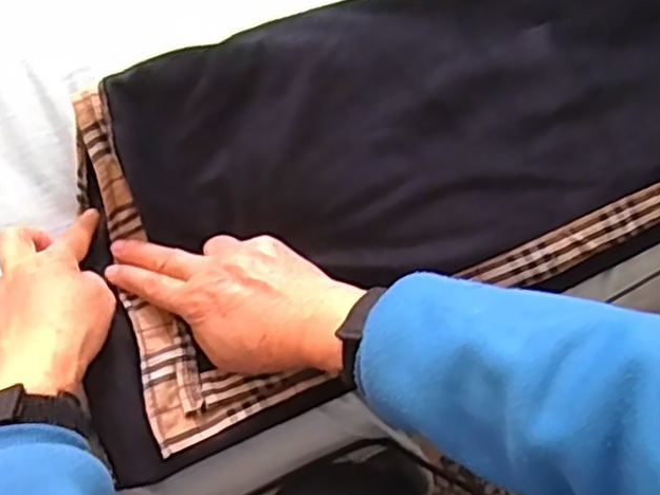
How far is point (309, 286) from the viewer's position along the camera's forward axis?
0.459m

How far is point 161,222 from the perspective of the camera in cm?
50.8

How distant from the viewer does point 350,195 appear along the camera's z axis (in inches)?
18.68

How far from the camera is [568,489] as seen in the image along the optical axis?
320 mm

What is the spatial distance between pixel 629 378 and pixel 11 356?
1.079 feet

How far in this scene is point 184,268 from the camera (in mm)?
486

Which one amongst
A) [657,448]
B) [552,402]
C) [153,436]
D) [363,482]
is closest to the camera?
[657,448]

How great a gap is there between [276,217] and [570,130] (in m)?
0.207

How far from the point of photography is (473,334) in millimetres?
347

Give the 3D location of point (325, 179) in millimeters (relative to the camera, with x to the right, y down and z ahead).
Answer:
(-2, -46, 477)

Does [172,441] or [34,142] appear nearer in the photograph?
[172,441]

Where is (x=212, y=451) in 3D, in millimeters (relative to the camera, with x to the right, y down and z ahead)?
(-75, 132, 468)

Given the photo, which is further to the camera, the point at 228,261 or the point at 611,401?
the point at 228,261

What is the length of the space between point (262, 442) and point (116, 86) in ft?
0.862

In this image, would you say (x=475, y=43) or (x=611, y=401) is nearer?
(x=611, y=401)

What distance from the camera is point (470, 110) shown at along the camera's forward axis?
46.3 centimetres

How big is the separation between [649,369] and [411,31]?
0.961 feet

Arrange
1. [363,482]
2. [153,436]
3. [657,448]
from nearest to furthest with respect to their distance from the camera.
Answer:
[657,448] < [153,436] < [363,482]

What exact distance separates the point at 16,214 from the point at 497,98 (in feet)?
1.149

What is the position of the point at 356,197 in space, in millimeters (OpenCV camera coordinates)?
(20, -34, 474)

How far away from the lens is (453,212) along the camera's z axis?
0.461 m

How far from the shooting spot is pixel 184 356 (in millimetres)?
481

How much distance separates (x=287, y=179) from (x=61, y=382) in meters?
0.186
